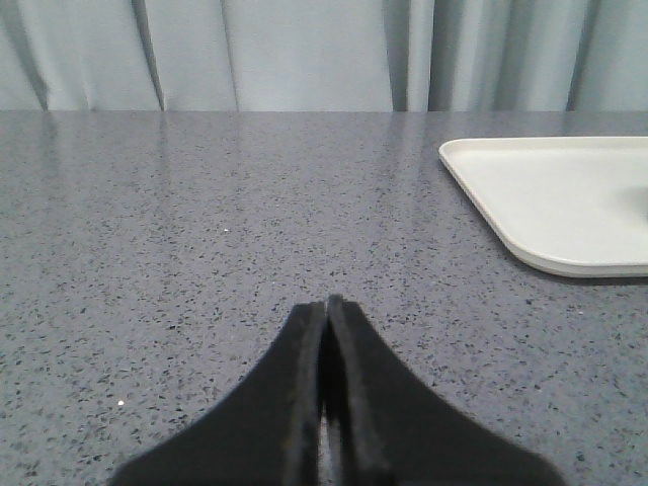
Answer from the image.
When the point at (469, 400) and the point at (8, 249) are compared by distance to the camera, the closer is the point at (469, 400).
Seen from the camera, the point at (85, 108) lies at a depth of 22.8 in.
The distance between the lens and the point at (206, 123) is 21.1 in.
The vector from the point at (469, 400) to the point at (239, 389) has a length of 5.4 in.
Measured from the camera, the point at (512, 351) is 8.5 in away.
